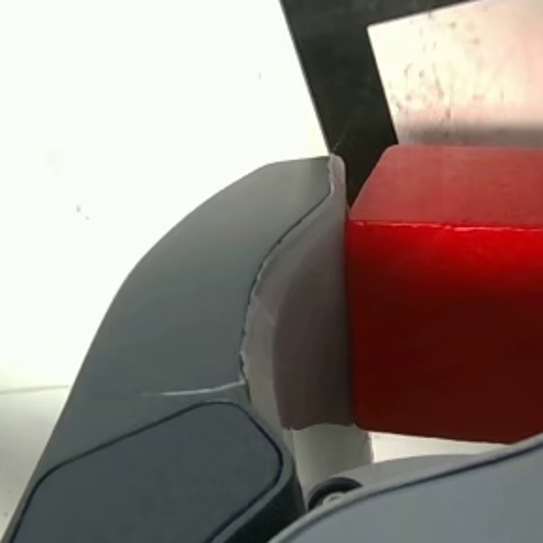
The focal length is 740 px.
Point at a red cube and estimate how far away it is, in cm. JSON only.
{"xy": [474, 243], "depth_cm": 11.0}
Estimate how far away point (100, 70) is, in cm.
18.6
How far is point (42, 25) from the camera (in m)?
0.183
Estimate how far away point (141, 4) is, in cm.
17.5
